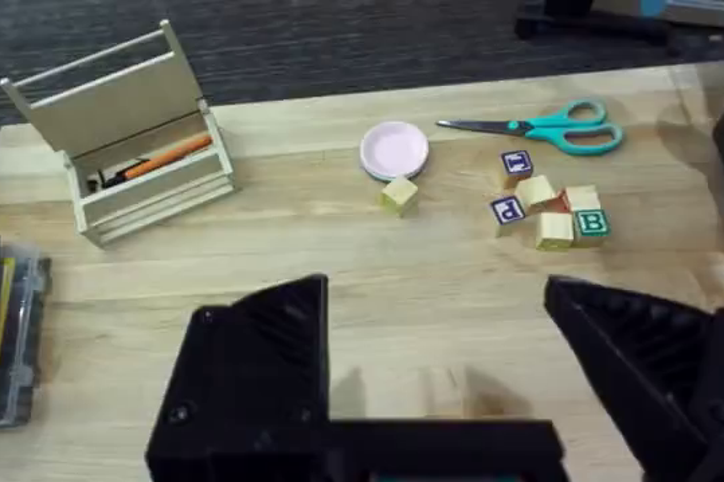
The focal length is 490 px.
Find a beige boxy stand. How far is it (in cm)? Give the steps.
Location: (121, 118)
Opposite edges: (64, 157), (204, 100)
Span in the image = sqrt((204 - 64)**2 + (157 - 100)**2) = 151 px
Actual span ~ 18.3 cm
Depth = focal length * actual span / span in the image = 490 * 18.3 / 151 = 59.4 cm
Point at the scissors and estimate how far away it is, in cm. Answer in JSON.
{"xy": [551, 128], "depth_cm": 58.2}
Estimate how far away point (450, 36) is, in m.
1.906
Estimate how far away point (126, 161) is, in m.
0.632
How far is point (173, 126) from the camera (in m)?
0.619
